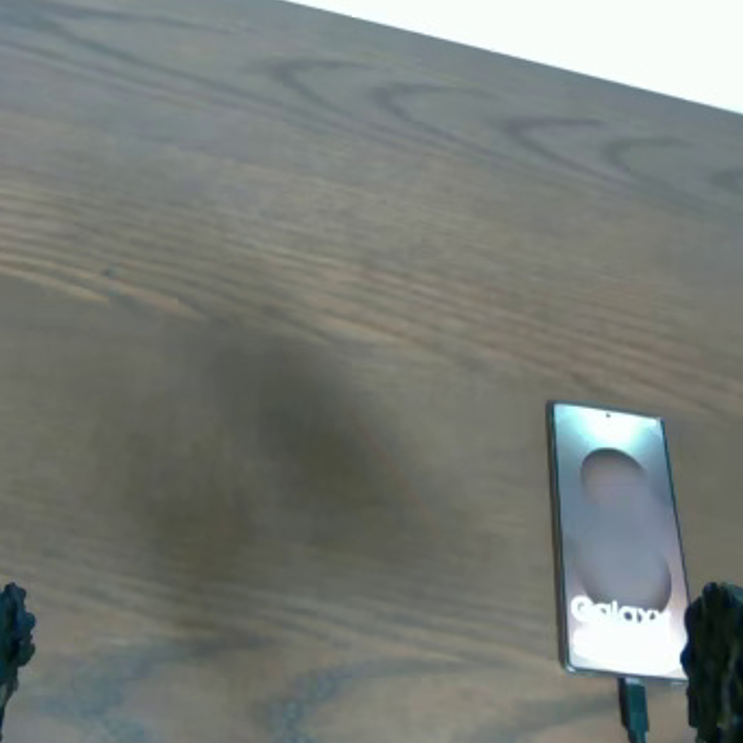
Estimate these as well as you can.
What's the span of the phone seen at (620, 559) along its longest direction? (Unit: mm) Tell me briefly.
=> Somewhere around 157 millimetres.
